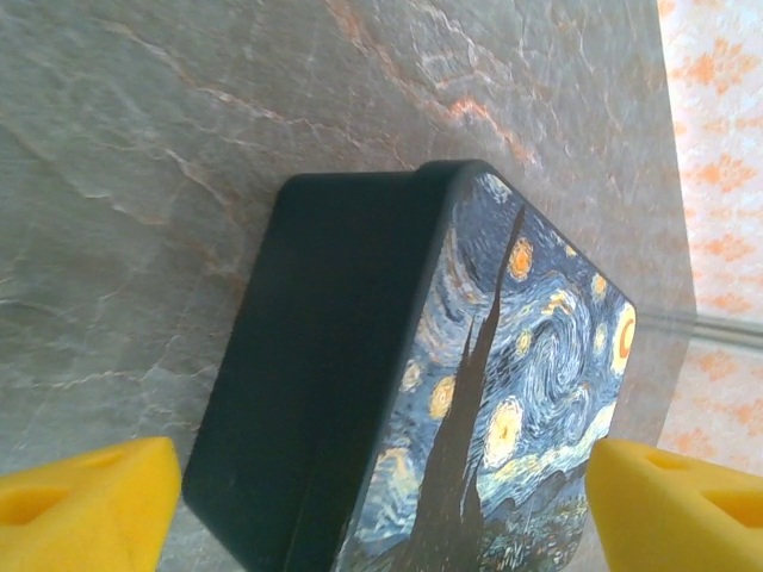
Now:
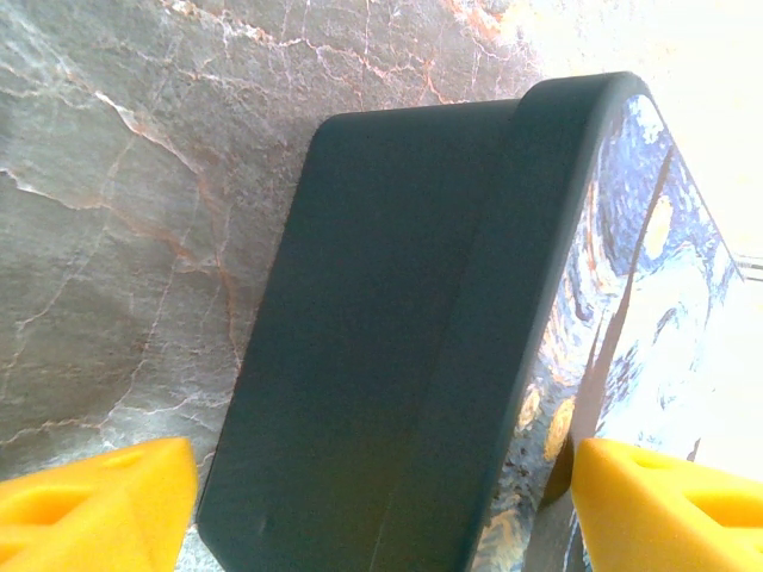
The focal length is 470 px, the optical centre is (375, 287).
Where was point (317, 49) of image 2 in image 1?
[313, 126]
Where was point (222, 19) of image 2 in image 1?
[250, 105]
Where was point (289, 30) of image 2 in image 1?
[294, 113]
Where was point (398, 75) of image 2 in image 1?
[371, 145]
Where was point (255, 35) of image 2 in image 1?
[271, 116]
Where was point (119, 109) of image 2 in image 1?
[180, 160]
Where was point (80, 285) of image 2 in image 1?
[141, 276]
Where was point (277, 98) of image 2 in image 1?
[283, 158]
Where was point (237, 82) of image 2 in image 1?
[257, 146]
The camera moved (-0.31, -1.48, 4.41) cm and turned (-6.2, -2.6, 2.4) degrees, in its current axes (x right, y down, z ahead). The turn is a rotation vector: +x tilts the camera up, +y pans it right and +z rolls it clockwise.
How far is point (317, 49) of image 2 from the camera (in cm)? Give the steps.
In image 1: (313, 126)
Lens distortion: small
Corrected for the turn = (313, 126) rotated by (6.2, 2.6, -2.4) degrees = (324, 70)
Parallax in y = 70 - 49 = 21 px
Pixels from centre = 70 - 287 = -217 px
Depth = (focal length * move down - pixels from centre * move ahead) / parallax = (470 * (-1.48) - (-217) * 4.41) / 21 = (-695.6 - (-956.97)) / 21 = 261.37 / 21 = 12.4 cm
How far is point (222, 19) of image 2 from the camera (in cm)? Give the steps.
In image 1: (250, 105)
Lens distortion: small
Corrected for the turn = (250, 105) rotated by (6.2, 2.6, -2.4) degrees = (258, 52)
Parallax in x = 258 - 222 = 36 px
Pixels from centre = 258 - 375 = -117 px
Depth = (focal length * move right - pixels from centre * move ahead) / parallax = (470 * (-0.31) - (-117) * 4.41) / 36 = (-145.7 - (-515.97)) / 36 = 370.27 / 36 = 10.3 cm
